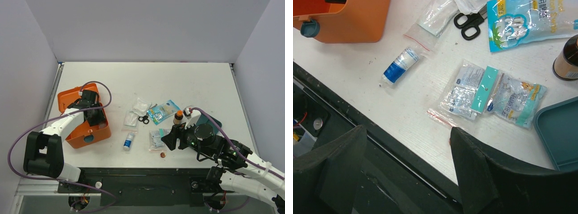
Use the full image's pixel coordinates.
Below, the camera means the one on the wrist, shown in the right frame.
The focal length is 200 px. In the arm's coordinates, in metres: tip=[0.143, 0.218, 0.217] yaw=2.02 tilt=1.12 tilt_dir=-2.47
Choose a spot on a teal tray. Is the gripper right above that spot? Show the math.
Teal tray: at (568, 137)
Where the gripper would land: (460, 138)
Gap right in the image ≈ 0.157 m
Gap up in the image ≈ -0.002 m
Image right, in the arm's axes = (cos(yaw), sin(yaw)) = (cos(2.02), sin(2.02)) = (-0.434, 0.901)
Image up, in the arm's axes = (-sin(yaw), cos(yaw)) = (-0.901, -0.434)
Move = gap right × image right + gap up × image up = 0.157 × (-0.434, 0.901) + (-0.002) × (-0.901, -0.434) = (-0.066, 0.142) m
Target = tip + move = (0.143, 0.218) + (-0.066, 0.142) = (0.077, 0.360) m
Length of the move = √((-0.066)² + 0.142²) = 0.157 m
Lined up (within 0.02 m)? 0.157 ≥ 0.02, so no
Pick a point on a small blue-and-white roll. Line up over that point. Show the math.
Small blue-and-white roll: at (400, 65)
Where the gripper would land: (460, 138)
Gap right in the image ≈ -0.106 m
Gap up in the image ≈ 0.144 m
Image right, in the arm's axes = (cos(yaw), sin(yaw)) = (cos(2.02), sin(2.02)) = (-0.434, 0.901)
Image up, in the arm's axes = (-sin(yaw), cos(yaw)) = (-0.901, -0.434)
Move = gap right × image right + gap up × image up = -0.106 × (-0.434, 0.901) + 0.144 × (-0.901, -0.434) = (-0.084, -0.158) m
Target = tip + move = (0.143, 0.218) + (-0.084, -0.158) = (0.059, 0.060) m
Length of the move = √((-0.084)² + (-0.158)²) = 0.179 m
Lined up before moving (within 0.02 m)? 0.179 ≥ 0.02, so no
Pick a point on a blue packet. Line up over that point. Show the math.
Blue packet: at (528, 20)
Where the gripper would land: (460, 138)
Gap right in the image ≈ 0.123 m
Gap up in the image ≈ 0.185 m
Image right, in the arm's axes = (cos(yaw), sin(yaw)) = (cos(2.02), sin(2.02)) = (-0.434, 0.901)
Image up, in the arm's axes = (-sin(yaw), cos(yaw)) = (-0.901, -0.434)
Move = gap right × image right + gap up × image up = 0.123 × (-0.434, 0.901) + 0.185 × (-0.901, -0.434) = (-0.220, 0.031) m
Target = tip + move = (0.143, 0.218) + (-0.220, 0.031) = (-0.077, 0.249) m
Length of the move = √((-0.220)² + 0.031²) = 0.222 m
Lined up before moving (within 0.02 m)? 0.222 ≥ 0.02, so no
